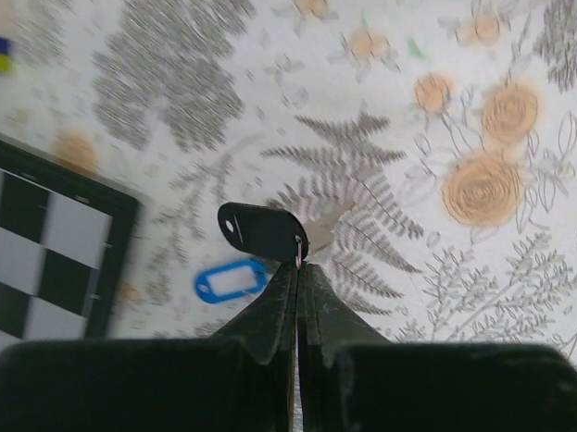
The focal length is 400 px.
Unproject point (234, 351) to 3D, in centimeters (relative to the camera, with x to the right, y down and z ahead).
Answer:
(-0.5, 1.2, 3.6)

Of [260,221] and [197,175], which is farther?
[197,175]

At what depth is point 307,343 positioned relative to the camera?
7.3 centimetres

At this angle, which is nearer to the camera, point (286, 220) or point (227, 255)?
point (286, 220)

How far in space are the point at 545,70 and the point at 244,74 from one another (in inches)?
5.97

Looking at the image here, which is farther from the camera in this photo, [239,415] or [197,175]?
[197,175]

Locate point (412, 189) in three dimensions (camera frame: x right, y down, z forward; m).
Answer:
(0.067, -0.015, 0.213)

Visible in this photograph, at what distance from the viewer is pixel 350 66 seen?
0.674 feet

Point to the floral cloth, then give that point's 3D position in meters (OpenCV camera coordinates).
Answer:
[563, 135], at (0.138, -0.040, 0.192)

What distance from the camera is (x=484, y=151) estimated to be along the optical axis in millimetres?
201

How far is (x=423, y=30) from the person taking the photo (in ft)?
0.64

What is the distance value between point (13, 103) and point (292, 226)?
0.21m

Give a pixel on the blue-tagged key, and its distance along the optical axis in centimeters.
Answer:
[232,279], 24.4 centimeters

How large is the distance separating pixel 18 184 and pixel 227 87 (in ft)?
0.44

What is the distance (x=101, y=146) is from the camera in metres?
0.24

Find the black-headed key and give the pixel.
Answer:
(262, 230)

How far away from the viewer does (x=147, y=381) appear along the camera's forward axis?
0.102 ft

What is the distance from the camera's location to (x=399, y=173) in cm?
21.2

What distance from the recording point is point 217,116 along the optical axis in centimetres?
22.6

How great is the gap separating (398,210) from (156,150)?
0.14m
